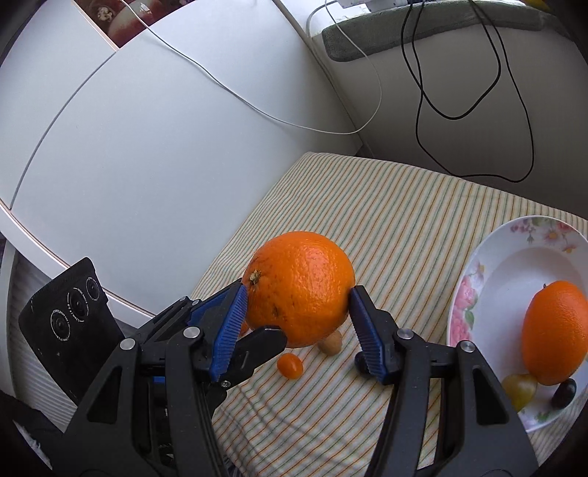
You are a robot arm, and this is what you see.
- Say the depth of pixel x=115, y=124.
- 23 centimeters
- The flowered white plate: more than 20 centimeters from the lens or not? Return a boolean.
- false
